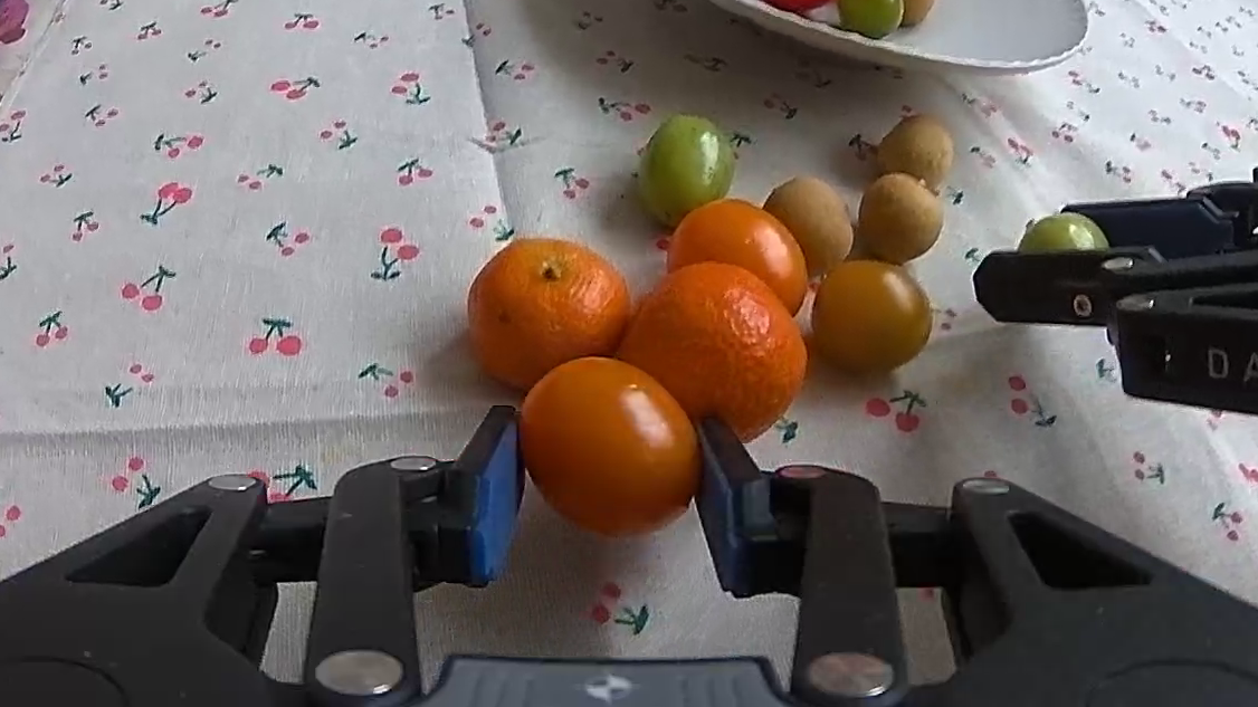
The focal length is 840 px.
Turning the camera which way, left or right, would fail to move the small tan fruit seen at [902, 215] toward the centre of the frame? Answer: left
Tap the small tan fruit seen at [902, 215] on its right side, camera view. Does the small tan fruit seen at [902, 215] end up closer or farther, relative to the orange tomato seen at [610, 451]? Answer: closer
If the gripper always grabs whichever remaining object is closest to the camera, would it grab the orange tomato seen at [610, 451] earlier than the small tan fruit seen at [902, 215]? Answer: yes
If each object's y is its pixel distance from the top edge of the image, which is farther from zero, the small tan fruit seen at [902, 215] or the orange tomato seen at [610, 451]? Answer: the orange tomato
